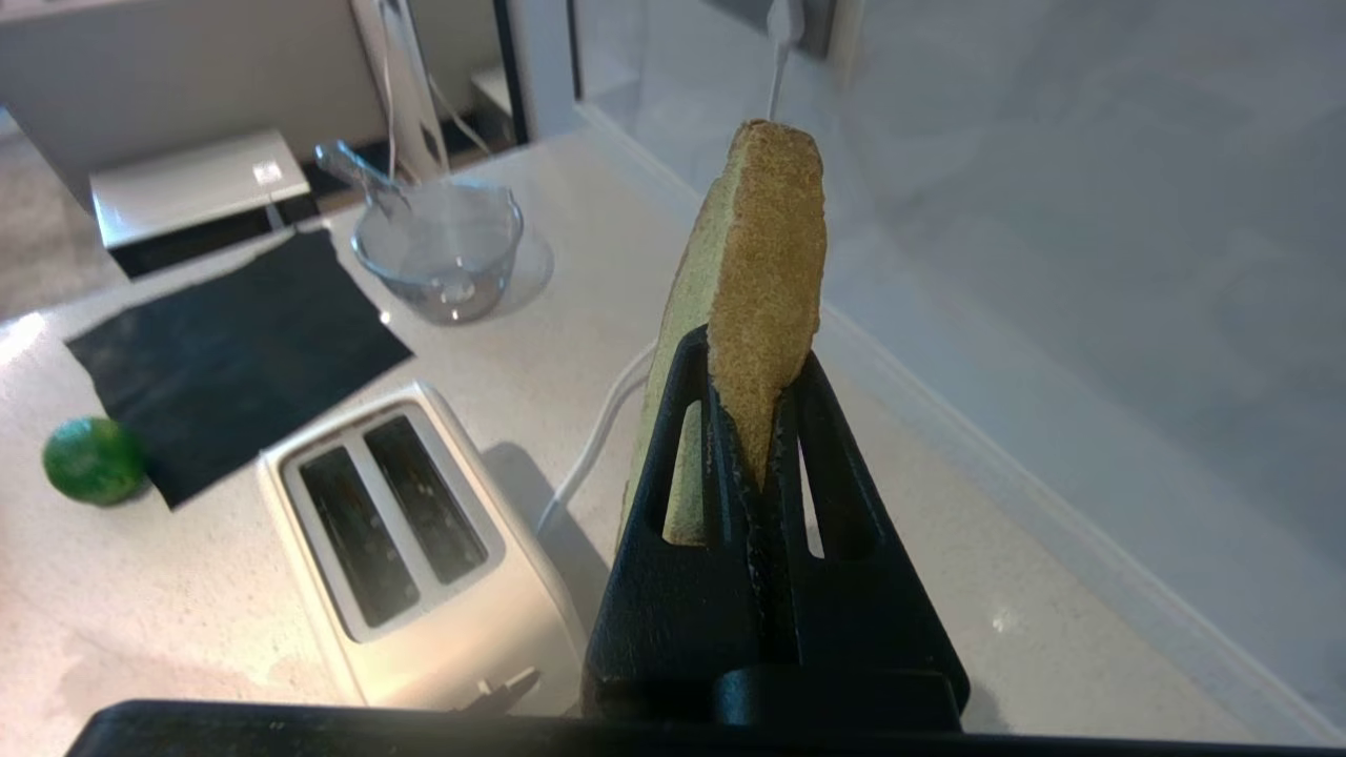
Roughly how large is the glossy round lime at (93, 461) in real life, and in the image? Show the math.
True size ≈ 8.0 cm
Edges: (81, 418), (106, 507)
Apparent size = √((106 - 81)² + (507 - 418)²) = 92 px
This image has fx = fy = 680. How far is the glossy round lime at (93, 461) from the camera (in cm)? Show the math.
Depth = focal length × true size / apparent size = 680 × 8.0 / 92 = 59.1 cm
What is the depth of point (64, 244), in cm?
217.3
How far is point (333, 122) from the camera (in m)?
2.194
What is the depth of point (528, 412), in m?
0.675
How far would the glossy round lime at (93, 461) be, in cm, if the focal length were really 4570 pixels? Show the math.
Depth = focal length × true size / apparent size = 4570 × 8.0 / 92 = 397.4 cm
